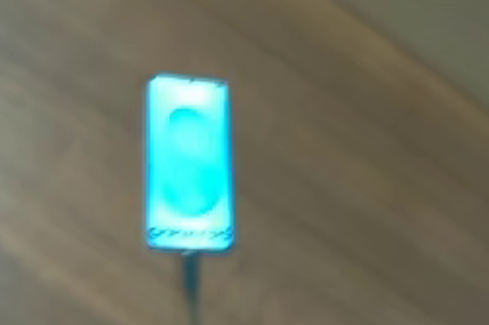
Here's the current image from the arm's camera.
the phone camera distance - 21 in
width of the phone in scene - 3 in
the phone measured length - 6 in
